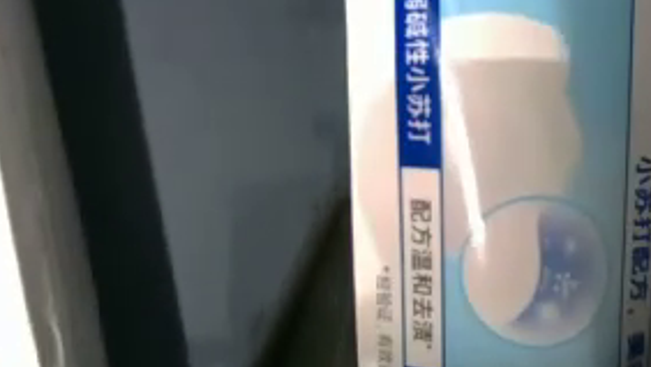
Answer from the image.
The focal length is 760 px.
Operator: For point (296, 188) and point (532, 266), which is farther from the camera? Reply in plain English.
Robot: Point (296, 188) is the farther one.
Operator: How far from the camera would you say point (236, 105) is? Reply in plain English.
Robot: About 18.1 centimetres.
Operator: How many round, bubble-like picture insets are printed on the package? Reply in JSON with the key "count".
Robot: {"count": 1}
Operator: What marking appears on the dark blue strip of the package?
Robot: It has white Chinese characters, turned sideways, that include 小苏打 (baking soda).
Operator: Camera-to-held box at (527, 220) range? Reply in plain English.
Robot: About 7.4 centimetres from the camera.
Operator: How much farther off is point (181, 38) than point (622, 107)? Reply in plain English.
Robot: Point (181, 38) sits 11.0 centimetres further back.
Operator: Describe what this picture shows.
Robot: A close-up of a light blue and white package with Chinese text turned on its side, next to a dark grey surface with a black band along its left.
